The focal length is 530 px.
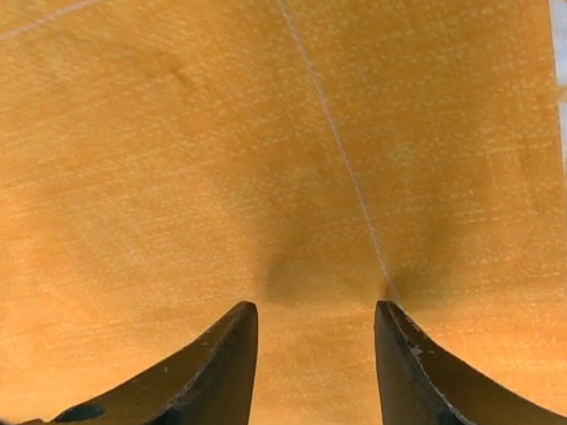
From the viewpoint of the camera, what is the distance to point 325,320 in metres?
0.157

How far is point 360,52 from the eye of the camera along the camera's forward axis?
0.105 meters

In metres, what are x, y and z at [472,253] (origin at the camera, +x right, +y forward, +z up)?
(0.048, 0.128, -0.010)

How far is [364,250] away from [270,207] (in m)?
0.027

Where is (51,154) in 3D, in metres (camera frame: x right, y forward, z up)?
(-0.061, 0.143, 0.015)

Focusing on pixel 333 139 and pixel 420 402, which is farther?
pixel 333 139

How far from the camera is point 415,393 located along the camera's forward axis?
0.085 meters

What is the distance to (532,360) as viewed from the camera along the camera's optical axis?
0.481ft

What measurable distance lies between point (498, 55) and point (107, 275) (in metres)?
0.129

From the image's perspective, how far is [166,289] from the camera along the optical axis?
0.543ft

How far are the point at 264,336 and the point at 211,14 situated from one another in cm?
10.0

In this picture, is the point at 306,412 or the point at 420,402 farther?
the point at 306,412

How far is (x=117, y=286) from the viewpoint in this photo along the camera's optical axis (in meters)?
0.171

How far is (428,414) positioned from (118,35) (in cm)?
9.8

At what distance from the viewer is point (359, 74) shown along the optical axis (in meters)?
0.108

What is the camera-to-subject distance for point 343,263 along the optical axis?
0.141 meters

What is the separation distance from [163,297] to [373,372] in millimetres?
72

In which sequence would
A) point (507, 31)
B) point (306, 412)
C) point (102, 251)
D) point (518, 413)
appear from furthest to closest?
point (306, 412)
point (102, 251)
point (507, 31)
point (518, 413)

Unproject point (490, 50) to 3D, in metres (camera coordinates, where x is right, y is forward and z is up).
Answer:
(0.039, 0.098, 0.031)

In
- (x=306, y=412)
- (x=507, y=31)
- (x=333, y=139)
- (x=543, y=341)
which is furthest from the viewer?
(x=306, y=412)

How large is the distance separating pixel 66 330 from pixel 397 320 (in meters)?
0.127

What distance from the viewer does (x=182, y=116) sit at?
12.6 cm

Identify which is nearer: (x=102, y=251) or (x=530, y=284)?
(x=530, y=284)
